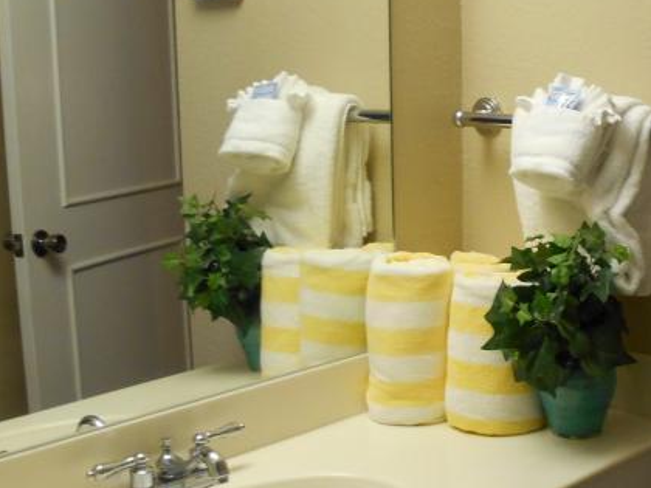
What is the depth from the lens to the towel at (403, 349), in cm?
210.9
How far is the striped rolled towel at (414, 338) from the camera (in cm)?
210.9
